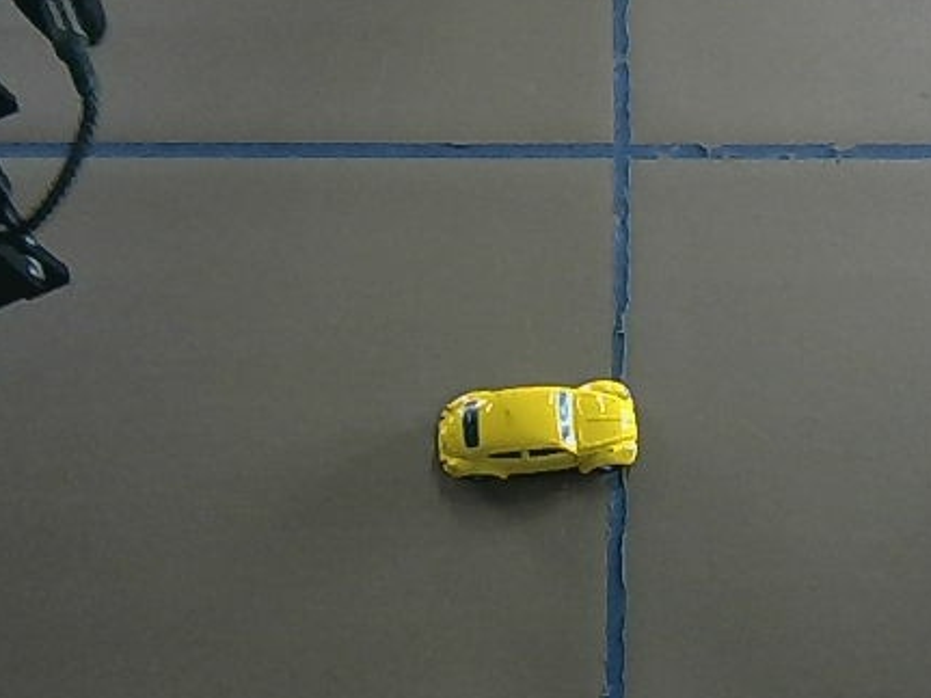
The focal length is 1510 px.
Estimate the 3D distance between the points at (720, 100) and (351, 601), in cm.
36.3
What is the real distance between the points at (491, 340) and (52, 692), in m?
0.294
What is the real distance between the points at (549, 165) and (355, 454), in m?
0.205
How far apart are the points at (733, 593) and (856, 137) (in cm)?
28.4
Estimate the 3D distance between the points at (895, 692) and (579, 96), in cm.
39.2
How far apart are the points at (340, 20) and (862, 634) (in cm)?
48.4
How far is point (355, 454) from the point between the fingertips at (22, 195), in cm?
23.2
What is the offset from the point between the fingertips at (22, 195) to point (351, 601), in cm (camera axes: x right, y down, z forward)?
12.1, 20.4, 12.8
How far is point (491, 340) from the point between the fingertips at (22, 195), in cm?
27.0
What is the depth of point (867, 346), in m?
0.858
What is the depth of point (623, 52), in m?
0.925
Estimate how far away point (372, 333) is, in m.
0.857
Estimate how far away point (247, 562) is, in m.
0.810
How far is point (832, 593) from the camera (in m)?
0.803
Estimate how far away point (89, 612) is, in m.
0.797
